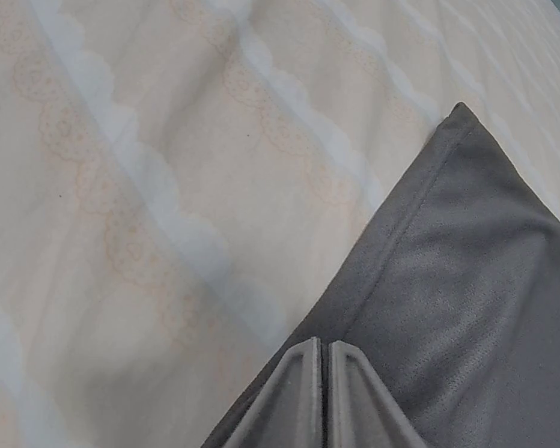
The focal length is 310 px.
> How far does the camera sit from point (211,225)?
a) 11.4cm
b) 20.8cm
a) 11.4cm
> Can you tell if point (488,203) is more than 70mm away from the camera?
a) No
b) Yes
b) Yes
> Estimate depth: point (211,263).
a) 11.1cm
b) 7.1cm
a) 11.1cm
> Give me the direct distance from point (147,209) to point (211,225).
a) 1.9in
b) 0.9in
b) 0.9in
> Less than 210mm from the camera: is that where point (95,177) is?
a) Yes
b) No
a) Yes
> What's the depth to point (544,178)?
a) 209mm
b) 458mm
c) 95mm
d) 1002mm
a) 209mm
